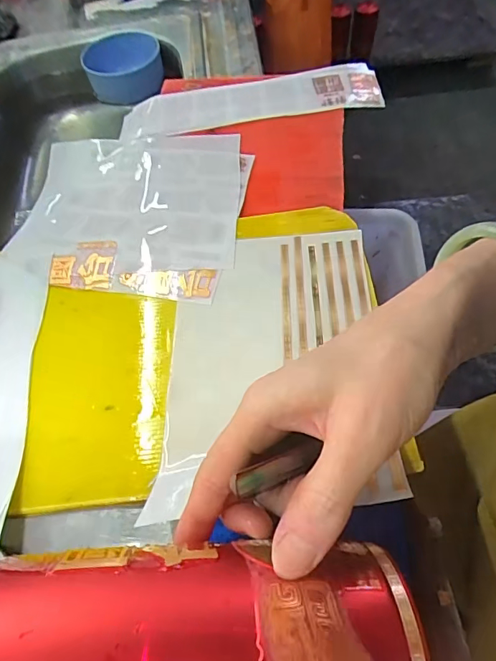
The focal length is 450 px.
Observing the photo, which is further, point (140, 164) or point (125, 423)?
point (140, 164)

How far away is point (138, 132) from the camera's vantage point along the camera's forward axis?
20.56 inches

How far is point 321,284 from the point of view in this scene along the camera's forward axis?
1.214 ft

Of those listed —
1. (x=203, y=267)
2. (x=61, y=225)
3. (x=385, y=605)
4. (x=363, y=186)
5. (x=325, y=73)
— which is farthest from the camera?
(x=363, y=186)

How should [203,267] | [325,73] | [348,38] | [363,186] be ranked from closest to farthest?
1. [203,267]
2. [325,73]
3. [363,186]
4. [348,38]

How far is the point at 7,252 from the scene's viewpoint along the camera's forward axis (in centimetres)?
42.5

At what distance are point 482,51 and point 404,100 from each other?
0.39 metres

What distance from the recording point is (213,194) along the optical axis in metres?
0.44

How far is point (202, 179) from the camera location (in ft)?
1.51

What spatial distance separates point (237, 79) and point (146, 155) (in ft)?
0.56

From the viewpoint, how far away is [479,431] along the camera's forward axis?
404mm

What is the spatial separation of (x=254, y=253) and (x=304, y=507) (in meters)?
0.27

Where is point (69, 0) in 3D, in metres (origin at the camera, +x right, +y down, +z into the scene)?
(-0.292, -0.538, 0.732)

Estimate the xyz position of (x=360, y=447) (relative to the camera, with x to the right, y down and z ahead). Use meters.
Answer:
(0.041, 0.043, 0.164)

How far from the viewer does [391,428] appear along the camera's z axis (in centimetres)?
16.7

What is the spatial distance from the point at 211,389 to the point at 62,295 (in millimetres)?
169

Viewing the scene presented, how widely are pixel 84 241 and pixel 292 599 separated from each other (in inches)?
14.33

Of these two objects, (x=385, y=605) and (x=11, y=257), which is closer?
(x=385, y=605)

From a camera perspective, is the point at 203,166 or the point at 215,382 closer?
the point at 215,382

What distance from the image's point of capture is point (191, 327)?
36.5 centimetres

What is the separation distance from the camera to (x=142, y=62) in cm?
64.6

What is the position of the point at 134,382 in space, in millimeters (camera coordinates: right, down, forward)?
(-87, 40, 344)

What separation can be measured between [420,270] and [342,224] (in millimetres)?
829
